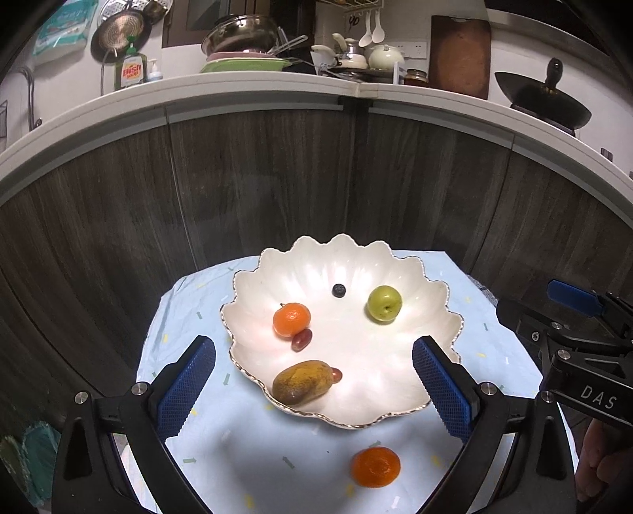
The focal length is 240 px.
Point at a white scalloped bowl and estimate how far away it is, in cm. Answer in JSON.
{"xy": [396, 261], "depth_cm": 35.7}
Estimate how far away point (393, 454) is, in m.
0.169
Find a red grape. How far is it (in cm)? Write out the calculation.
Pixel: (302, 340)
Edge pixels: (291, 349), (311, 330)
Span in pixels = √((311 − 291)² + (349 − 330)²) = 28 px
Real span ≈ 3.4 cm
Depth = focal length × real span / span in pixels = 240 × 3.4 / 28 = 29.1 cm
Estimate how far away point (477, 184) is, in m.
0.378
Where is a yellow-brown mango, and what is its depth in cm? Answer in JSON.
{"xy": [304, 382], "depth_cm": 19.4}
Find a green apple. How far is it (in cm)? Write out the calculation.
Pixel: (385, 305)
Edge pixels: (376, 323), (391, 287)
Span in pixels = √((391 − 376)² + (323 − 287)²) = 39 px
Real span ≈ 5.2 cm
Depth = focal length × real span / span in pixels = 240 × 5.2 / 39 = 32.0 cm
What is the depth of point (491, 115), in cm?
27.5
